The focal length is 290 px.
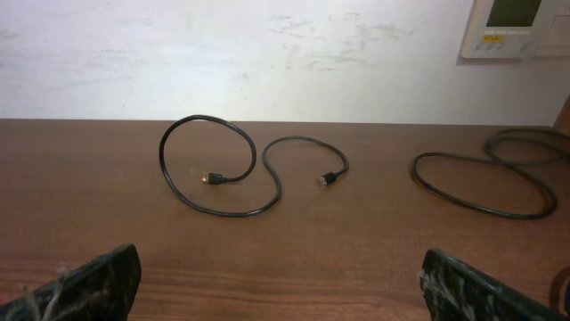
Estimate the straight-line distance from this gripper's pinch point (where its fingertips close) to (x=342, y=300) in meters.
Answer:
0.205

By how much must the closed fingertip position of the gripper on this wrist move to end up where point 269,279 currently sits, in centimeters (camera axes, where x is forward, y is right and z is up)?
(19.2, -1.3, -8.5)

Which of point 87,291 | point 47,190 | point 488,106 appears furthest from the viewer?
point 488,106

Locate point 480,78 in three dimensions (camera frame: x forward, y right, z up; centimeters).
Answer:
(56.6, 39.1, 15.9)

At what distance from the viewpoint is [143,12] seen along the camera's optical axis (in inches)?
20.82

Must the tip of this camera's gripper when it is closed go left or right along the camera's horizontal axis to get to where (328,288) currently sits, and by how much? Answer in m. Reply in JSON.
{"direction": "right", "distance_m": 0.044}

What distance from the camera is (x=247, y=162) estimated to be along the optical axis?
18.94 inches

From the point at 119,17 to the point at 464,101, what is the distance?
695 mm

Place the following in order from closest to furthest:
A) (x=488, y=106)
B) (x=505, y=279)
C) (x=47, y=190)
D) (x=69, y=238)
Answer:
1. (x=505, y=279)
2. (x=69, y=238)
3. (x=47, y=190)
4. (x=488, y=106)

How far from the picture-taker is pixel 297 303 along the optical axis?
26.4cm

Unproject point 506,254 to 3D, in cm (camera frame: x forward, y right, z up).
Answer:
(31.2, 24.4, -10.4)

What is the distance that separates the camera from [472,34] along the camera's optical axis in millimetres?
510

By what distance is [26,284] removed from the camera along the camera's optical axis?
282 mm

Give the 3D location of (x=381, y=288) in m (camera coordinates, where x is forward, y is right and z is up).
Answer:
(0.278, 0.096, -0.125)

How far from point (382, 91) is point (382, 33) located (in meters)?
0.111

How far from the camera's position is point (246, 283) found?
0.929ft

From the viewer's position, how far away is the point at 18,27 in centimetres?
54.8

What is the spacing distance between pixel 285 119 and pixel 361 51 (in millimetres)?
203

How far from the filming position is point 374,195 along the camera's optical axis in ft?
1.324

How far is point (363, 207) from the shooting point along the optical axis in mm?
382

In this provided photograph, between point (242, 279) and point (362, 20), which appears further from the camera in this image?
point (362, 20)

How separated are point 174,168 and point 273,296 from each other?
28.3 cm

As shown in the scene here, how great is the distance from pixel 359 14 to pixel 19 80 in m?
0.702

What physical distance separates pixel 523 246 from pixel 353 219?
0.618 ft

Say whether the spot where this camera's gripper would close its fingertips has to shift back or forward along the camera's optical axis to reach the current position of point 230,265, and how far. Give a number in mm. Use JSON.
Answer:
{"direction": "forward", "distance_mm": 208}

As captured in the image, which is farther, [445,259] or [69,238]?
[69,238]

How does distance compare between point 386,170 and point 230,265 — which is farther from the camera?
point 386,170
